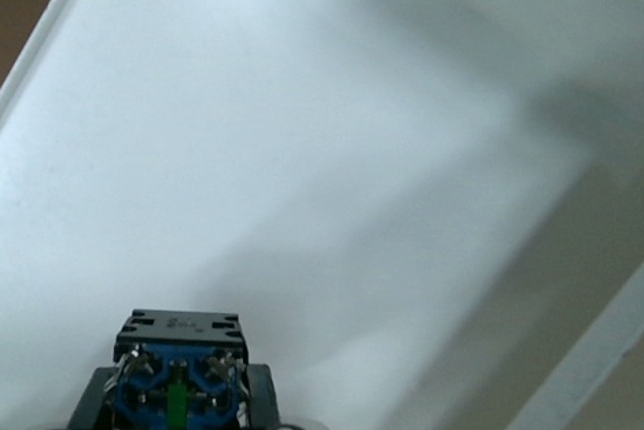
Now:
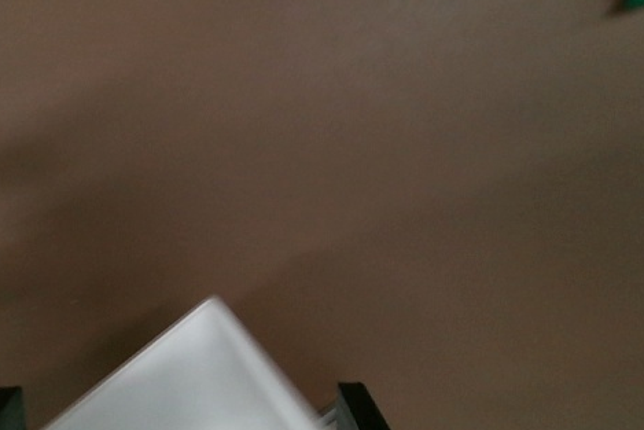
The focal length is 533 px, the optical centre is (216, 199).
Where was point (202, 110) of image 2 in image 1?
out of view
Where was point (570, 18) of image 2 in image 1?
out of view
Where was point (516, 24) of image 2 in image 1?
out of view
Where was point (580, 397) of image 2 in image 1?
out of view
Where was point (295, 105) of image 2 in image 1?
out of view
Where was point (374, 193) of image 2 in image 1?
out of view
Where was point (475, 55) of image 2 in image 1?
out of view
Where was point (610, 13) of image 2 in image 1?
out of view
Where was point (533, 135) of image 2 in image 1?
out of view
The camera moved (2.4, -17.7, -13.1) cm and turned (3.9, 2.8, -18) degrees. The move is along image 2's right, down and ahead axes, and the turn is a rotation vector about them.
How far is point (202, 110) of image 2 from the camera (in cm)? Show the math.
Match in image 1: out of view, so can't triangulate
Depth by eye: about 44.8 cm
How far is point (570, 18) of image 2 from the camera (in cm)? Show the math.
Match in image 1: out of view, so can't triangulate
Depth by eye: about 43.9 cm
